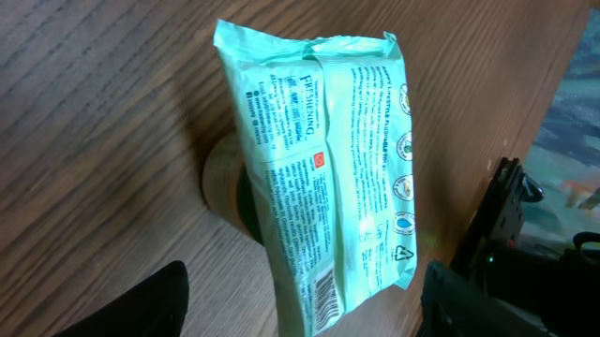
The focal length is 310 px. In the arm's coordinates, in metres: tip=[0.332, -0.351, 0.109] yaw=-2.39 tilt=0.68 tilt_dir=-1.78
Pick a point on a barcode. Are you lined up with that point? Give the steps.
Barcode: pixel (325, 298)
Where the gripper would land if lowered straight down: (273, 260)
Gap right in the picture ≈ 0.023 m
Gap up in the picture ≈ -0.020 m
Picture right, in the arm's axes = (cos(yaw), sin(yaw)) = (cos(-2.39), sin(-2.39)) = (-0.731, -0.683)
Picture up, in the arm's axes = (-sin(yaw), cos(yaw)) = (0.683, -0.731)
Move = gap right · picture right + gap up · picture up = 0.023 · (-0.731, -0.683) + (-0.020) · (0.683, -0.731) = (-0.030, -0.001) m
Target = tip + move = (0.332, -0.351) + (-0.030, -0.001) = (0.302, -0.352) m
Length of the move = √((-0.030)² + (-0.001)²) = 0.030 m
Lined up (within 0.02 m)? 0.030 ≥ 0.02, so no
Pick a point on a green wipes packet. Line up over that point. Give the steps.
Green wipes packet: pixel (320, 92)
Where the gripper would land if lowered straight down: (273, 260)
Gap right in the picture ≈ 0.014 m
Gap up in the picture ≈ 0.058 m
Picture right, in the arm's axes = (cos(yaw), sin(yaw)) = (cos(-2.39), sin(-2.39)) = (-0.731, -0.683)
Picture up, in the arm's axes = (-sin(yaw), cos(yaw)) = (0.683, -0.731)
Move = gap right · picture right + gap up · picture up = 0.014 · (-0.731, -0.683) + 0.058 · (0.683, -0.731) = (0.029, -0.052) m
Target = tip + move = (0.332, -0.351) + (0.029, -0.052) = (0.361, -0.403) m
Length of the move = √(0.029² + (-0.052)²) = 0.060 m
Lined up before the move (within 0.02 m)? 0.060 ≥ 0.02, so no
